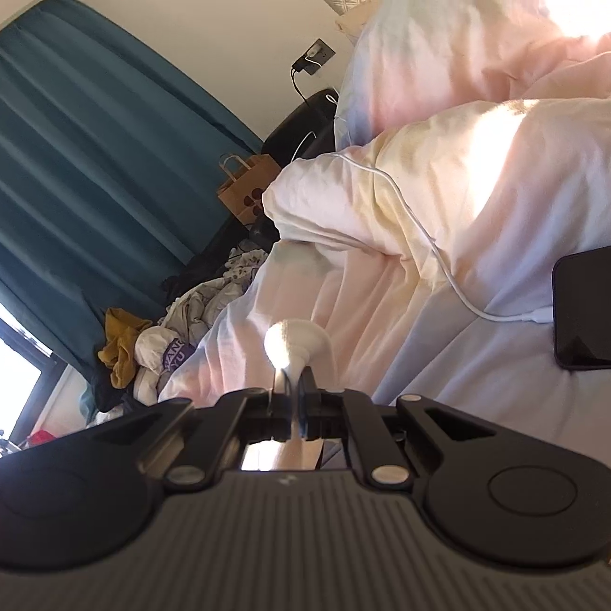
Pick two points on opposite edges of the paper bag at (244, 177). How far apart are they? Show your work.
True size ≈ 26.5 cm
Edges: (231, 212), (254, 155)
Apparent size = √((254 − 231)² + (212 − 155)²) = 61 px
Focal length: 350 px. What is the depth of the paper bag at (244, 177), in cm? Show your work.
Depth = focal length × true size / apparent size = 350 × 26.5 / 61 = 152.0 cm
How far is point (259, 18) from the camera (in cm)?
105.1
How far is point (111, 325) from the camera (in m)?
1.178
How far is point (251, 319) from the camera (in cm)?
44.2
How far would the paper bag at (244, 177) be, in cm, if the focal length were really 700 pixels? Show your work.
Depth = focal length × true size / apparent size = 700 × 26.5 / 61 = 304.1 cm
